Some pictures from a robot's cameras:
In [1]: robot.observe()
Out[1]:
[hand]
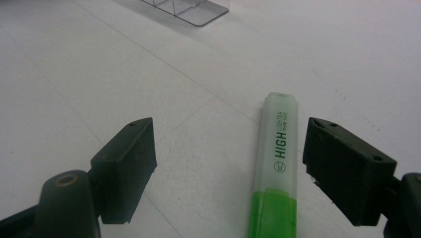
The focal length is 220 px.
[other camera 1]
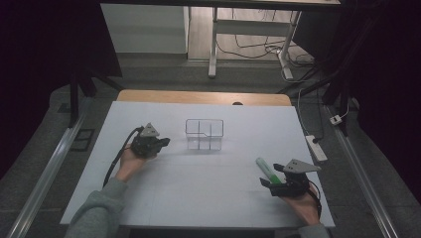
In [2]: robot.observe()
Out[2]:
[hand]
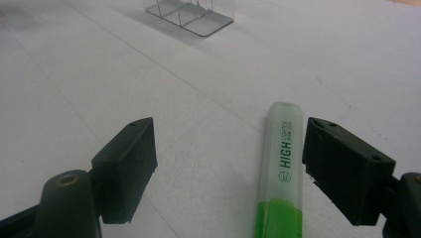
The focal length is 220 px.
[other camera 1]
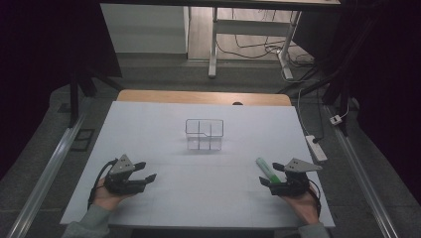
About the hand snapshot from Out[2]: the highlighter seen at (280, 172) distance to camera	13.4 centimeters
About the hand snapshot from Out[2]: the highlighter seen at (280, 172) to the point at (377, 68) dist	16.9 centimeters
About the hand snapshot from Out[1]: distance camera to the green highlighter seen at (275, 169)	13.1 centimeters
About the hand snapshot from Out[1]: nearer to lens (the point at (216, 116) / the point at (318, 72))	The point at (216, 116)
